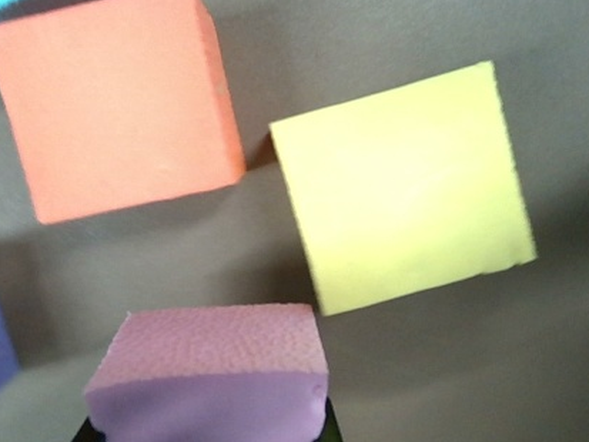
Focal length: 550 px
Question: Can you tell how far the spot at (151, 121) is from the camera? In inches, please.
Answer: Its depth is about 6.2in.

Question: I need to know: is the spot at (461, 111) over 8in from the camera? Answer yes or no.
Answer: no

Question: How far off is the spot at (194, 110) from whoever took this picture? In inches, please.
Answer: It's 6.2in away.

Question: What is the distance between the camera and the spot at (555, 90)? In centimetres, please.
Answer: Roughly 21.6cm from the viewpoint.

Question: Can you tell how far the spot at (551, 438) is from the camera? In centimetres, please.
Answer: Roughly 23.7cm.

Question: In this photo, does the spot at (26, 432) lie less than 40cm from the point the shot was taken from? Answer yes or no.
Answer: yes

